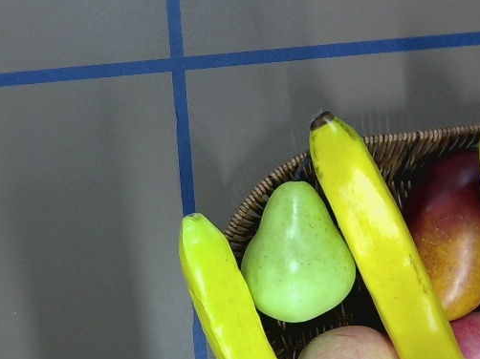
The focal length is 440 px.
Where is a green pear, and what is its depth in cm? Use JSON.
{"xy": [297, 263], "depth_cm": 27.3}
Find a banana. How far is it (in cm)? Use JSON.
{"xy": [363, 206], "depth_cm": 27.0}
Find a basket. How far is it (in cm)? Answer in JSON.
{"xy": [402, 155], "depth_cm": 31.2}
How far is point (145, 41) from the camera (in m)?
0.339
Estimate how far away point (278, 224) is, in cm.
28.5
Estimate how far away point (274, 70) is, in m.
0.339
